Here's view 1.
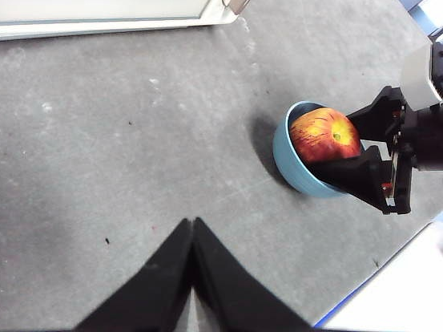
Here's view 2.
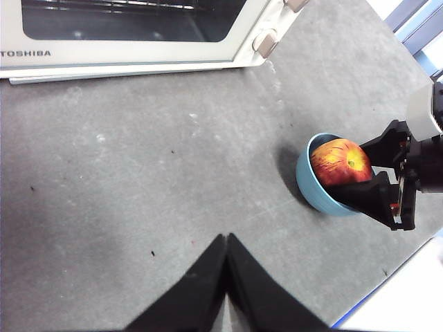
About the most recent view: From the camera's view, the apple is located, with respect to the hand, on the right.
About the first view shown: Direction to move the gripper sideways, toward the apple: right.
